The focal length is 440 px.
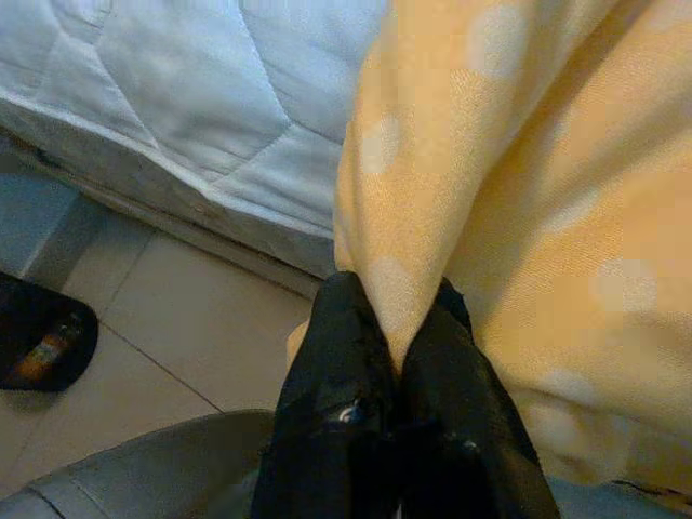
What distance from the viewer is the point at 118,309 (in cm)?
96.6

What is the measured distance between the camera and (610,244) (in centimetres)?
8.2

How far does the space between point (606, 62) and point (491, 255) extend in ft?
0.137

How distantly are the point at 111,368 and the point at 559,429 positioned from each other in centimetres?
101.0

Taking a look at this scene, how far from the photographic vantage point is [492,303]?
0.093m

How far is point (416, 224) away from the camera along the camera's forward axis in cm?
6.8

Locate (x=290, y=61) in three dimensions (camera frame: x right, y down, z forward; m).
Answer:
(-0.024, -0.080, 0.178)

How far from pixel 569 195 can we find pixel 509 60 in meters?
0.032

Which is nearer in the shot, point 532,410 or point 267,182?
point 532,410

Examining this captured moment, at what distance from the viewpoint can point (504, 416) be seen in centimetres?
6.1

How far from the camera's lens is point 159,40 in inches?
8.72

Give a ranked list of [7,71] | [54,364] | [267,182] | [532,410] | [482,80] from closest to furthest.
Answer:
[482,80]
[532,410]
[267,182]
[7,71]
[54,364]

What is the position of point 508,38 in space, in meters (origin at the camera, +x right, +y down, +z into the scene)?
(0.024, -0.034, 0.067)

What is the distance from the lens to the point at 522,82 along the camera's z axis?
0.071 metres

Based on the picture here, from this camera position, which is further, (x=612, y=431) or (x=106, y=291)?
(x=106, y=291)

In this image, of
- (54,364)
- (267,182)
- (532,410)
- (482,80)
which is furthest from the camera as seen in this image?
(54,364)

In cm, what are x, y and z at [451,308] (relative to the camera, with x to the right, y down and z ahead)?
(1.7, 0.9, 7.4)

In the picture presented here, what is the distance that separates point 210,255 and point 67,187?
0.350 meters

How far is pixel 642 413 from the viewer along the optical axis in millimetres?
80

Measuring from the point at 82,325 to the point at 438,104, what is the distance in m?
1.046

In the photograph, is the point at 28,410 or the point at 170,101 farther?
the point at 28,410

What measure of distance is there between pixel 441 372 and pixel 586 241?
0.145 ft

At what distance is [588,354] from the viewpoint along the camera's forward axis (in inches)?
3.15
